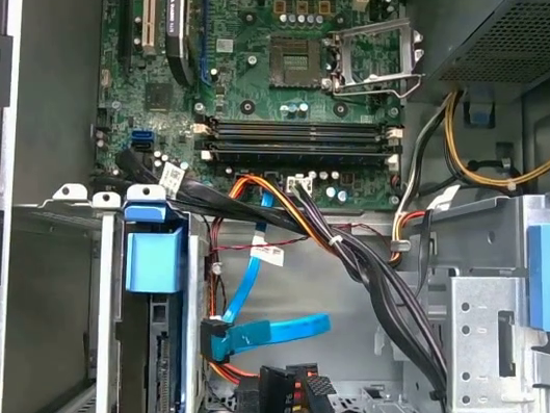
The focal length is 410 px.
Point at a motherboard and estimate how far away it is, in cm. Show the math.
Location: (219, 70)
Edge pixels: (99, 97), (397, 97)
Size in the image = 397 - 99 = 298 px
Actual size: about 23.9 cm
Depth = focal length * actual size / size in the image = 410 * 23.9 / 298 = 32.9 cm
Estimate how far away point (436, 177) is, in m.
0.340
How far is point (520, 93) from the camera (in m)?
0.322
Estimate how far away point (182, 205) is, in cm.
26.3
